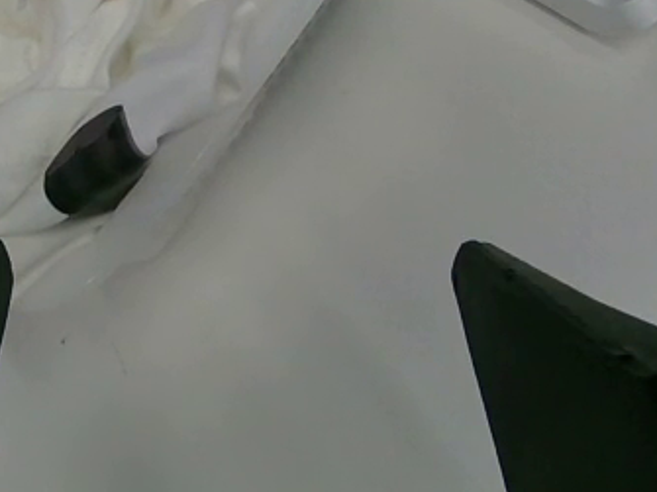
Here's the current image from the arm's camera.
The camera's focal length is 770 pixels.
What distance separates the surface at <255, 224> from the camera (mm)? about 361 millimeters
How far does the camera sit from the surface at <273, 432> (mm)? about 335 millimeters
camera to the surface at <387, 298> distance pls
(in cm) about 34.1 centimeters
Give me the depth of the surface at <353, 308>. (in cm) about 34.3 centimeters
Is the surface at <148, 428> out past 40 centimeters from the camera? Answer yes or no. no
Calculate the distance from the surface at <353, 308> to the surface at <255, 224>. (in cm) about 6.1 centimeters
